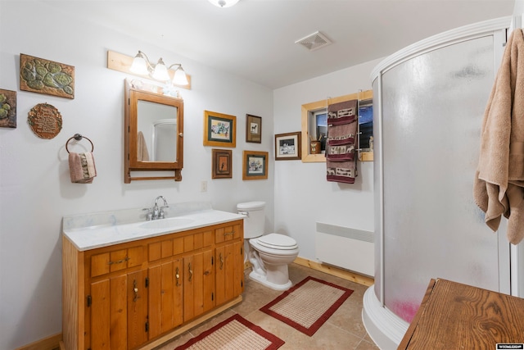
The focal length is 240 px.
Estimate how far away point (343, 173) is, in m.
2.521
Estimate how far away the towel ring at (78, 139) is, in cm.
172.4
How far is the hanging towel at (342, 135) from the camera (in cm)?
251.2
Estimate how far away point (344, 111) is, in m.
2.529
